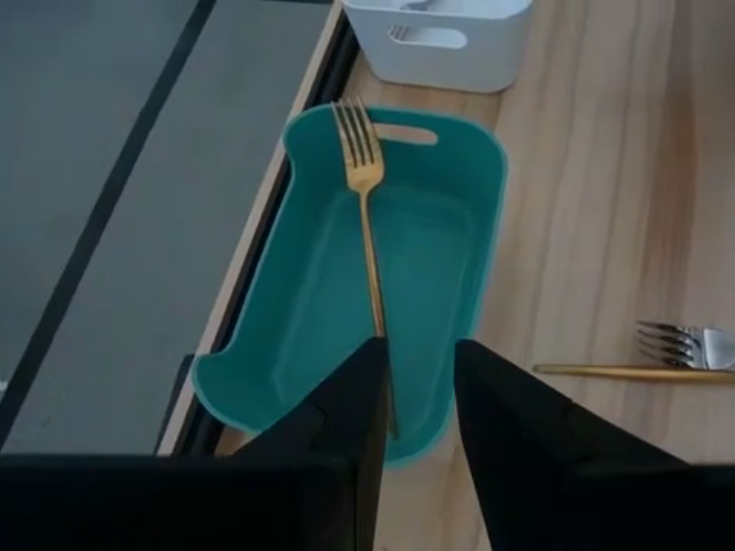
the teal bin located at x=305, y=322 forward separation from fingertips along the gripper's axis: 222 mm
gripper line-up move for the gold fork located at x=356, y=129: 29 mm to the left and 38 mm up
the teal bin side relative to gripper (left/right): Left
the gold fork located at x=356, y=129 forward separation from fingertips along the gripper's axis: 229 mm
